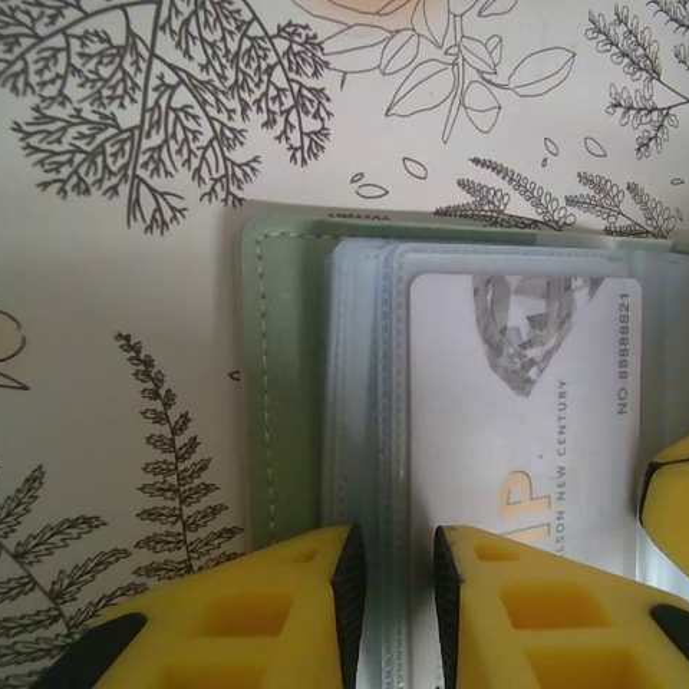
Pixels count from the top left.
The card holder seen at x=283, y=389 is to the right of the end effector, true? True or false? false
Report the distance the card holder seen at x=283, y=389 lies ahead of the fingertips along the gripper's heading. 0.011 metres ahead.
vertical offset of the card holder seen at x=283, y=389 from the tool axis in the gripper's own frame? Move 0.025 metres up.
